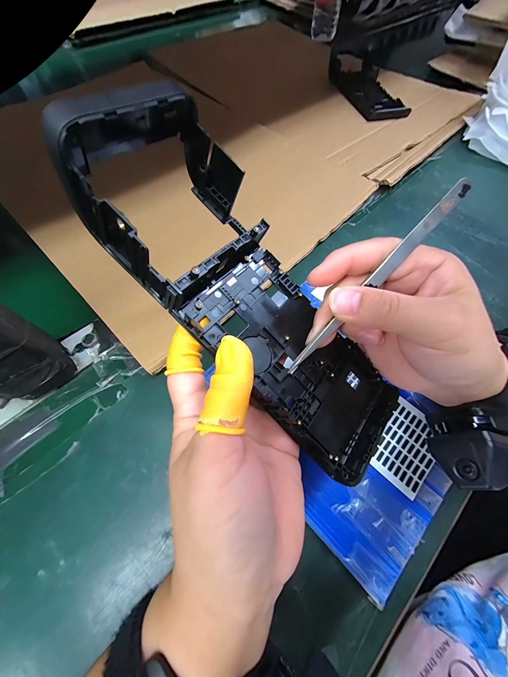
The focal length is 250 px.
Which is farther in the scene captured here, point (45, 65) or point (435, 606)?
point (45, 65)

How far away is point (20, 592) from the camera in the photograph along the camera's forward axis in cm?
17.0

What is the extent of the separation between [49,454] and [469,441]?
0.991ft

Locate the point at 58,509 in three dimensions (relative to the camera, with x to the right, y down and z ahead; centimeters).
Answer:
(-15.0, 13.1, 19.2)

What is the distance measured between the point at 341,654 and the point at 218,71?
100.3 cm

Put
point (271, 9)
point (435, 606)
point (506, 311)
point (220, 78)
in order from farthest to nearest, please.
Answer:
point (271, 9), point (220, 78), point (506, 311), point (435, 606)

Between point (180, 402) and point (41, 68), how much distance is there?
1.604 m

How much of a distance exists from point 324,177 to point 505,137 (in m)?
0.310

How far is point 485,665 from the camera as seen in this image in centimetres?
15.0

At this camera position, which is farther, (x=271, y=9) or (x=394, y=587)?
(x=271, y=9)

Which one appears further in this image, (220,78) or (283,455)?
(220,78)

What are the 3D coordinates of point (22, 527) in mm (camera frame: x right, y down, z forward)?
(-170, 139, 184)

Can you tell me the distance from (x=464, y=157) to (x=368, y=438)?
0.540 meters

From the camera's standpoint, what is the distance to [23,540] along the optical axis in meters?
0.183

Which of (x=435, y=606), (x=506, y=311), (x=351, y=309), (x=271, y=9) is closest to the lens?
(x=351, y=309)

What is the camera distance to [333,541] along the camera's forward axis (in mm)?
179

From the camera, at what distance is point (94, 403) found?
22.6 centimetres

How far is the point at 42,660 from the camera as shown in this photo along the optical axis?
0.517 ft

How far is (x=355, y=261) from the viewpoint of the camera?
5.16 inches

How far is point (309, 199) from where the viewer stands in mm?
351

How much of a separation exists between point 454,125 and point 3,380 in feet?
2.327

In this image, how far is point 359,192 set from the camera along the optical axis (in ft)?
1.123

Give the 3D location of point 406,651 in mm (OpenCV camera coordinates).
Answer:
(104, 213, 171)
